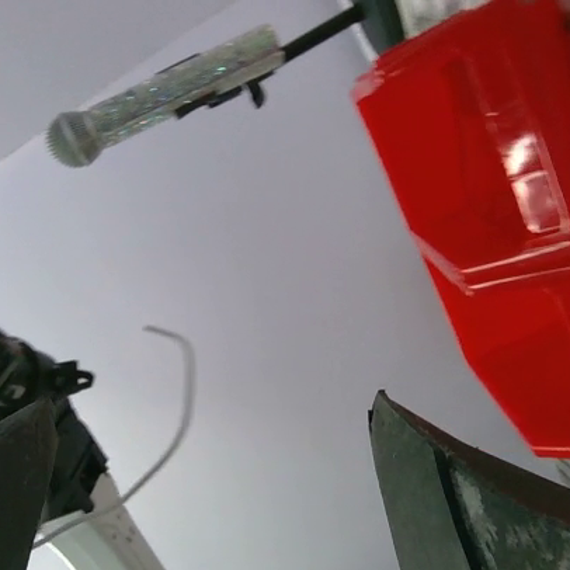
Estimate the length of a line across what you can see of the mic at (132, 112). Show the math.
True span ≈ 22.9 cm
Edges: (51, 150), (278, 45)
Apparent span = √((278 − 51)² + (150 − 45)²) = 250 px
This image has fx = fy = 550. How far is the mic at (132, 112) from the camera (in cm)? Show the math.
Distance from the camera = focal length × true span ÷ apparent span = 550 × 22.9 ÷ 250 = 50.4 cm
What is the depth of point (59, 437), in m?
0.436
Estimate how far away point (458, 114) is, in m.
0.387
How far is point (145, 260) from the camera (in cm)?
85.4
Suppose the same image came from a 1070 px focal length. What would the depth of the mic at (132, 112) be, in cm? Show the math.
Distance from the camera = focal length × true span ÷ apparent span = 1070 × 22.9 ÷ 250 = 98.0 cm
